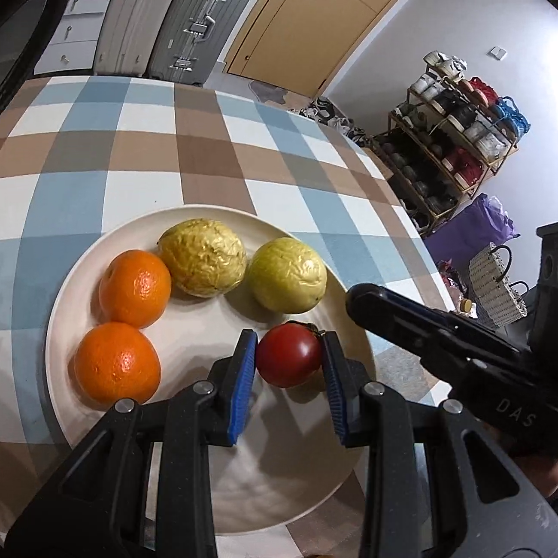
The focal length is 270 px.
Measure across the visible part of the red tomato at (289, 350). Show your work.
True size ≈ 3.5 cm
Edges: (289, 320), (289, 388)
Apparent size = 388 − 320 = 68 px
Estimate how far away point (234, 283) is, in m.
0.170
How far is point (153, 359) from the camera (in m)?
0.116
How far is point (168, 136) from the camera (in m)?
0.254
